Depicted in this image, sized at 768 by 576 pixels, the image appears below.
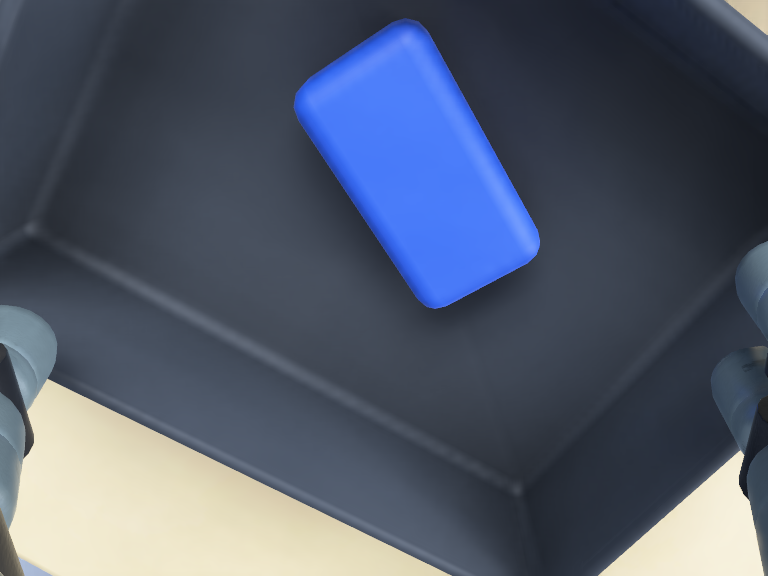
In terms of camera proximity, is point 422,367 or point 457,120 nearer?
point 457,120

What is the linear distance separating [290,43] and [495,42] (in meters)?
0.05

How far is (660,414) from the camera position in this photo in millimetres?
175

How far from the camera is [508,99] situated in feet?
0.53

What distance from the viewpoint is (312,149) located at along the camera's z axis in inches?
6.57

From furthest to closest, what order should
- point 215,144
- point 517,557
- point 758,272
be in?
point 517,557, point 215,144, point 758,272

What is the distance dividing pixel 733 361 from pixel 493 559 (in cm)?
9.0

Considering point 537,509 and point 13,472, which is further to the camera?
point 537,509

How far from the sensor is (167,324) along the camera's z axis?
0.593 feet

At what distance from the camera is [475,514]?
19.2 centimetres

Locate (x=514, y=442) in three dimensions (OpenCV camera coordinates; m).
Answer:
(0.042, 0.050, 0.206)

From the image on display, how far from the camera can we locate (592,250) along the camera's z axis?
177mm

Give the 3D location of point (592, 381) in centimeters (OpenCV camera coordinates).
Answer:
(6.4, 2.9, 19.6)

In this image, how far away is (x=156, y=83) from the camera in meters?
0.16

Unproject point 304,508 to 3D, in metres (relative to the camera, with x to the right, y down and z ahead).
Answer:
(-0.028, 0.078, 0.227)

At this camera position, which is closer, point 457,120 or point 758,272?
point 758,272

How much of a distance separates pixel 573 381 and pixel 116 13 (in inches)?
6.28

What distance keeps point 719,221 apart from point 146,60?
0.507 ft

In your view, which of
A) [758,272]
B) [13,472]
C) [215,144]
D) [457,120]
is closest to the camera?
[13,472]

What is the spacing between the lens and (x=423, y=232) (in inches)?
6.01

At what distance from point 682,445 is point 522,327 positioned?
0.170ft

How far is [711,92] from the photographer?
0.16 metres
